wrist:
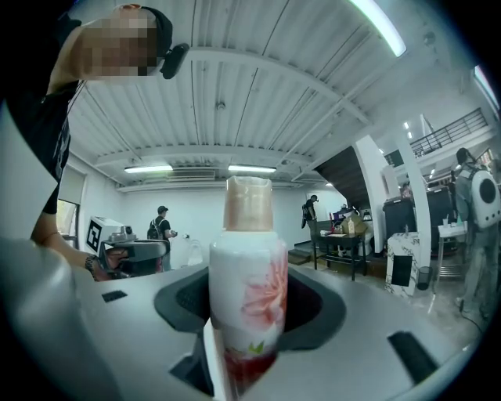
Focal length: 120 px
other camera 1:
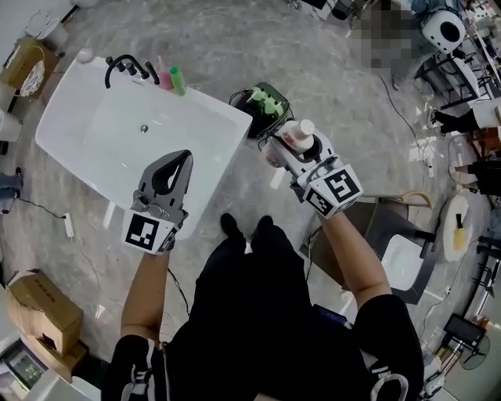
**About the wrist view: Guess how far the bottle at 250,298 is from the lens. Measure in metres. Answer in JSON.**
{"answer_m": 0.05}

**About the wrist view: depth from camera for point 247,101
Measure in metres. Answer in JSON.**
{"answer_m": 1.33}

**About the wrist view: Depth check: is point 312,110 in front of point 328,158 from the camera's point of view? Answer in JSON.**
{"answer": true}

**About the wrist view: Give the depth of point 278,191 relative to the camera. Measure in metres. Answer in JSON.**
{"answer_m": 4.20}

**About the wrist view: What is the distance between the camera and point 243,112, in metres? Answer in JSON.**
{"answer_m": 1.51}

